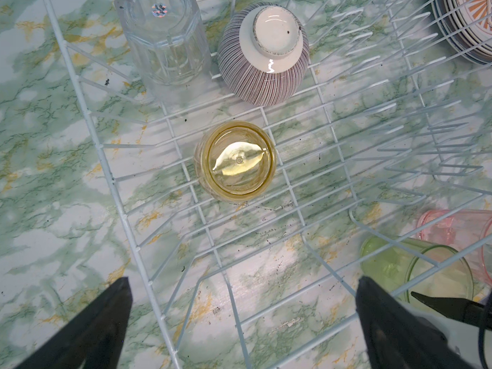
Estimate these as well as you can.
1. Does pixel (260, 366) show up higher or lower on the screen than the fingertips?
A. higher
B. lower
B
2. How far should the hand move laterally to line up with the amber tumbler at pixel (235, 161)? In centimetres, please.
0.4 cm to the left.
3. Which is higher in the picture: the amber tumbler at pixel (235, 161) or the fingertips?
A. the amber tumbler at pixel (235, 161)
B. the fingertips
A
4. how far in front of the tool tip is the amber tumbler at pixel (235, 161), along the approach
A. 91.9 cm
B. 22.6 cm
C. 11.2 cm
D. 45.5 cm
C
